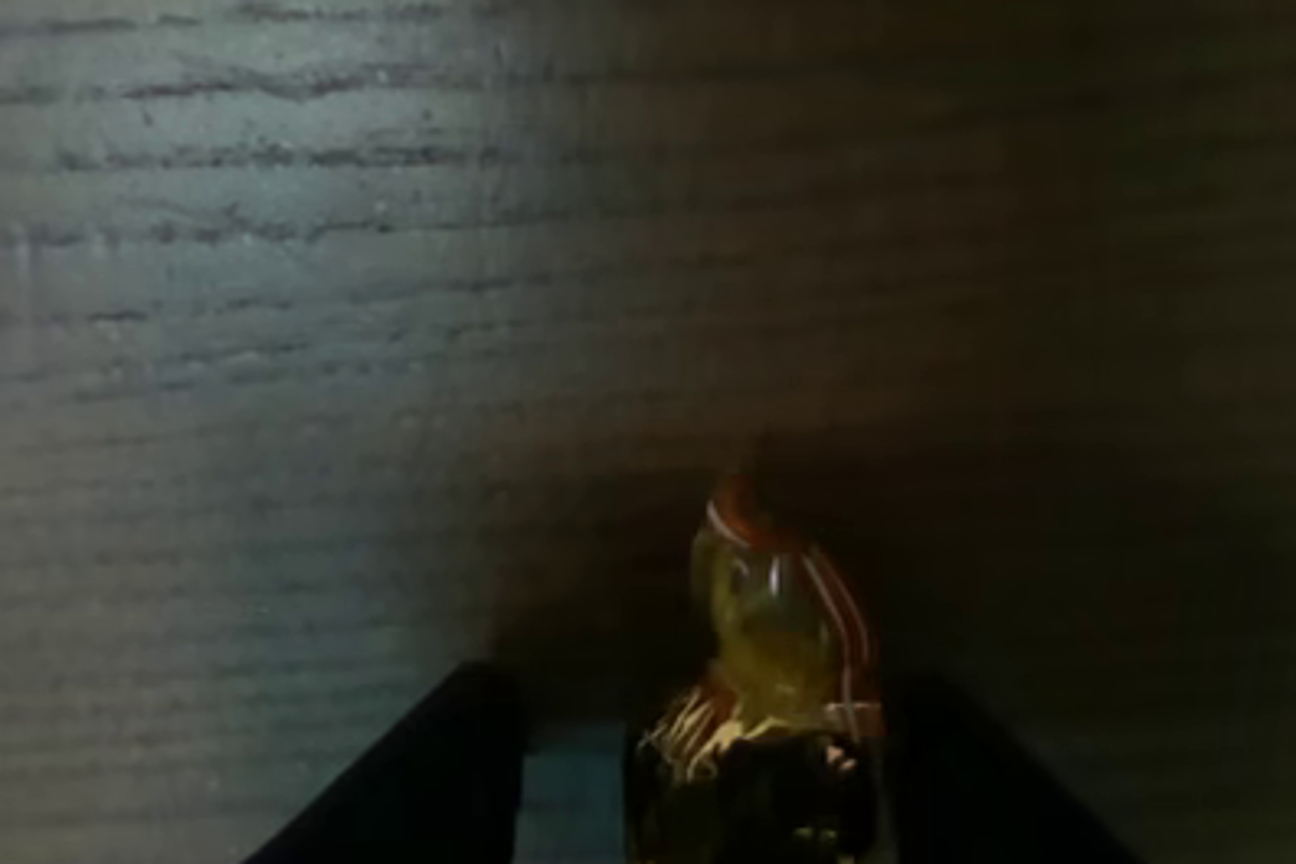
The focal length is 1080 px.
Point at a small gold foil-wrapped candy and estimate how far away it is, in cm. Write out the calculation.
Position in the image: (747, 777)
Opposite edges: (674, 697), (877, 704)
Size in pixels = √((877 − 674)² + (704 − 697)²) = 203 px
Physical size ≈ 1.5 cm
Distance from the camera = focal length × physical size / size in pixels = 1080 × 1.5 / 203 = 8.0 cm
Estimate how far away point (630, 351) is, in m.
0.089
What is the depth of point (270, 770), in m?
0.098
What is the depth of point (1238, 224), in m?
0.089
